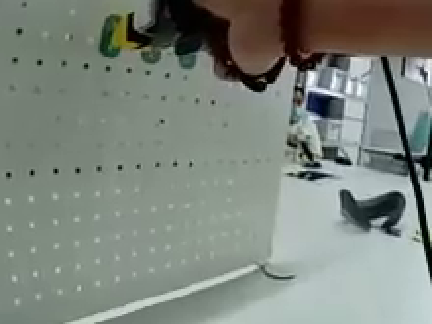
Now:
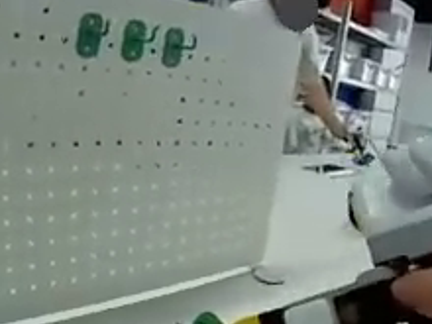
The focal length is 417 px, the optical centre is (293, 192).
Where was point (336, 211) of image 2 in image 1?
[331, 209]
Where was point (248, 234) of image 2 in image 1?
[257, 232]
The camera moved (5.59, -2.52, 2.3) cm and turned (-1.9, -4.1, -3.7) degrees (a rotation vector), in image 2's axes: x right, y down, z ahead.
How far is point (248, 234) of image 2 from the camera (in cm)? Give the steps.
In image 1: (257, 232)
Lens distortion: small
Without the rotation = (257, 232) rotated by (1.9, 4.1, 3.7) degrees = (285, 217)
Disparity in x = 285 - 248 = 37 px
Pixels from centre = 285 - 293 = -8 px
Depth = (focal length × move right - pixels from centre × move ahead) / disparity = (417 × 5.59 - (-8) × 2.3) / 37 = (2331.03 - (-18.4)) / 37 = 2349.43 / 37 = 63.5 cm
